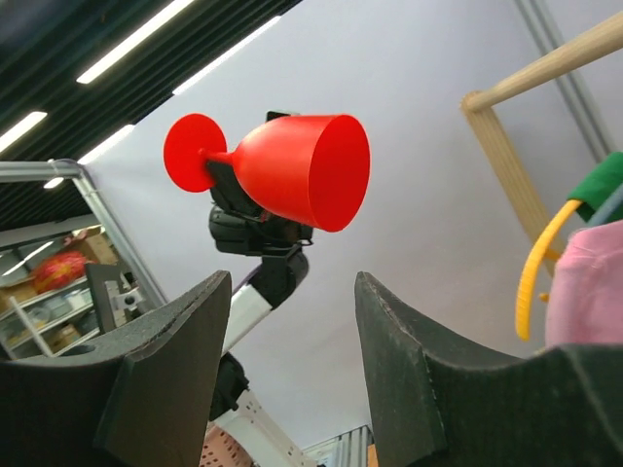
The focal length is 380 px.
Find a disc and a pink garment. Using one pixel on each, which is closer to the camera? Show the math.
Disc: at (196, 135), depth ≈ 35.2 cm
Pink garment: at (585, 306), depth ≈ 25.5 cm
Comparison: 25.5 < 35.2
Answer: pink garment
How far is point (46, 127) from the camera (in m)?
2.813
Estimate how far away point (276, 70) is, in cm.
81.7
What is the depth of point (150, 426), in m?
0.075
